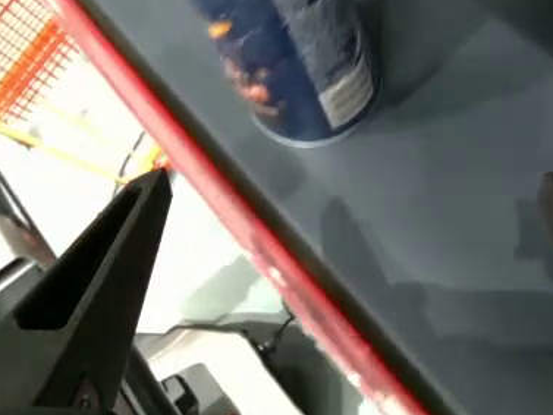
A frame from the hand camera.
Could you check if the spot at pixel column 121, row 68 is closer to the camera than 6.9 in? Yes or no? -> No.
Of the two, the spot at pixel column 405, row 145 and the spot at pixel column 24, row 358, which one is farther back? -> The spot at pixel column 405, row 145.
Please verify whether the lens is less than 5.7 in from the spot at pixel column 244, row 153. Yes or no? -> No.
At what distance from the camera does the spot at pixel column 335, row 112 appear? -> 8.4 in.
Find the distance between the spot at pixel column 402, row 182 and the camera. -> 8.5 in.
Straight-line distance, the spot at pixel column 244, row 153 to the spot at pixel column 405, row 145? -> 3.2 in.
Is distance camera to the spot at pixel column 415, row 321 smaller than 6 in? Yes or no? -> No.
